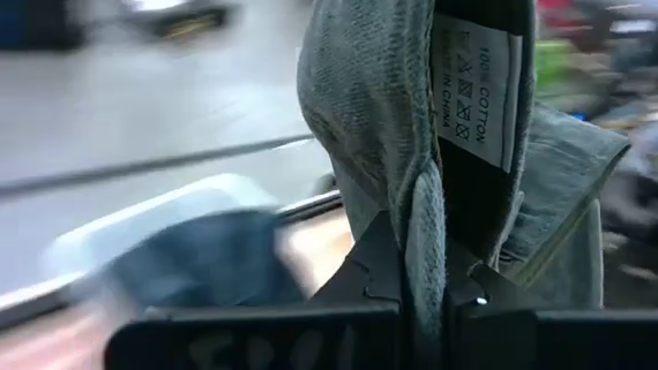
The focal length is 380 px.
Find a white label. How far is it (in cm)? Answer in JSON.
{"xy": [476, 51], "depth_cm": 10.1}
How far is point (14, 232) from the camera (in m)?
1.293
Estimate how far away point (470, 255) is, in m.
0.078
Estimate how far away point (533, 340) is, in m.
0.039
